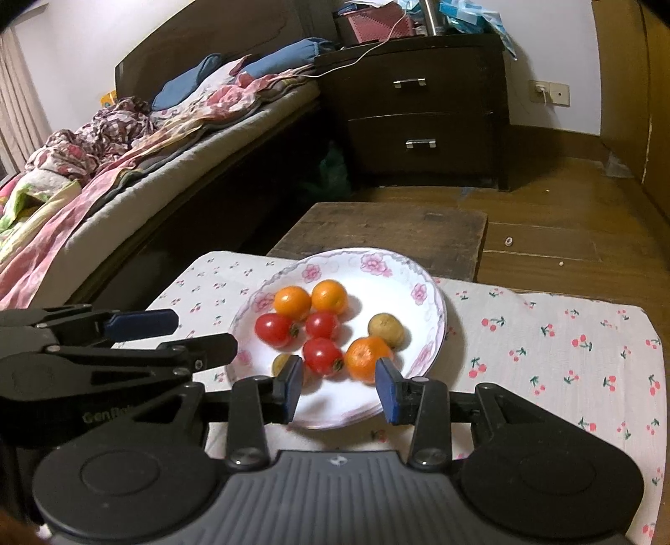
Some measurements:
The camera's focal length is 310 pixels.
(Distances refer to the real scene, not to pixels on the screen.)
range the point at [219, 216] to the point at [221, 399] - 559 mm
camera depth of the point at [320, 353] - 230 mm
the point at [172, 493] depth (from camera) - 40 mm
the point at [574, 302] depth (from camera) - 217 mm
